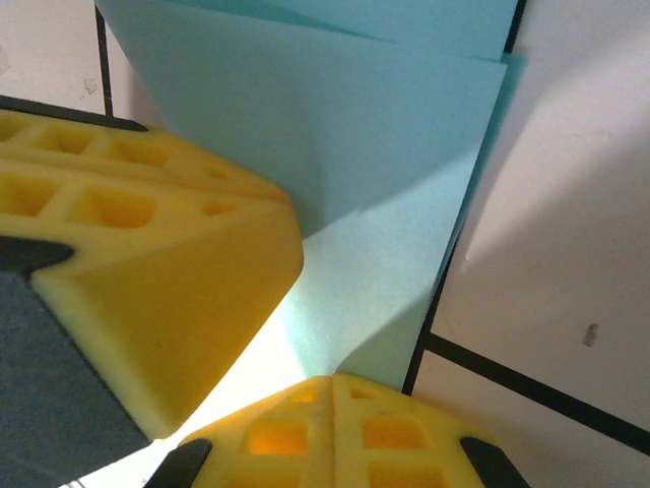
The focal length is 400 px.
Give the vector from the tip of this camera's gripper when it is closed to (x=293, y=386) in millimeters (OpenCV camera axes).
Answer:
(-9, -6, -10)

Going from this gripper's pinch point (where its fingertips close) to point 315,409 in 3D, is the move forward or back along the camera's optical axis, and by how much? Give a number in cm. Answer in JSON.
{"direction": "back", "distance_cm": 1.9}

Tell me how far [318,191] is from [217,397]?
8.1 cm

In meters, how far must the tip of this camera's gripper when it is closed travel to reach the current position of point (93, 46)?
0.111

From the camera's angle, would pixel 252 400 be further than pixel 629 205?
Yes

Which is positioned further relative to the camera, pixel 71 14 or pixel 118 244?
pixel 71 14

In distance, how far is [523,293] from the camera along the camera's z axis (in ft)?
0.209

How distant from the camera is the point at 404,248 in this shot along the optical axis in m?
0.072

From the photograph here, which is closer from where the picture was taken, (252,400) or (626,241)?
(626,241)

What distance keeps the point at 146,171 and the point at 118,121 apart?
22 millimetres

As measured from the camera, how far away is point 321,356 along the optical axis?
9.3 centimetres

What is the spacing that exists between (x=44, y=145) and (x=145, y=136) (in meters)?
0.017

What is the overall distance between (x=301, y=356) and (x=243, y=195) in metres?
0.047

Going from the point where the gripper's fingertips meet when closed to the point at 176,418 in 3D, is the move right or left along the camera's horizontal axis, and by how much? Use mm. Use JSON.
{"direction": "left", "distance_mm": 25}

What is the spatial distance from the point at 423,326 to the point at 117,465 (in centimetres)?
19.2

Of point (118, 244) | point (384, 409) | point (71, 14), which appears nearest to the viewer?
point (118, 244)

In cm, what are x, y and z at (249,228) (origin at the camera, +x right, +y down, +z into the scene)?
(-1.2, -0.3, 6.2)

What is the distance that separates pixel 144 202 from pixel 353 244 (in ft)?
0.123

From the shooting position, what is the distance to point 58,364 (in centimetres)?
4.9

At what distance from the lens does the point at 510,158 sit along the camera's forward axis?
59mm

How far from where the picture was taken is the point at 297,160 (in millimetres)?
77

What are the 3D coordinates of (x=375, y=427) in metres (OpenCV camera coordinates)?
(0.009, 0.032, 0.071)

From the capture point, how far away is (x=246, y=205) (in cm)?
6.5

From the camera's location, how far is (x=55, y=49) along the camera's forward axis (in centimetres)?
11.9

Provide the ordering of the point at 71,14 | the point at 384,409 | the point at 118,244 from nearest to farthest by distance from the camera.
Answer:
the point at 118,244
the point at 384,409
the point at 71,14

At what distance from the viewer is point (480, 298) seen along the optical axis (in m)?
0.068

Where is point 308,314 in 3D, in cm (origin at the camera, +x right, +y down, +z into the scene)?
(-0.4, 1.5, 9.1)
